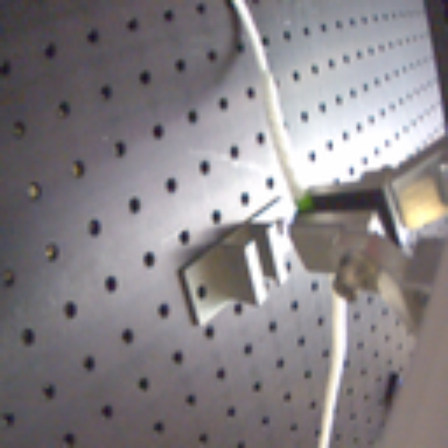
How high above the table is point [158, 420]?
Its height is 0 millimetres.
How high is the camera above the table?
The camera is at 188 millimetres.
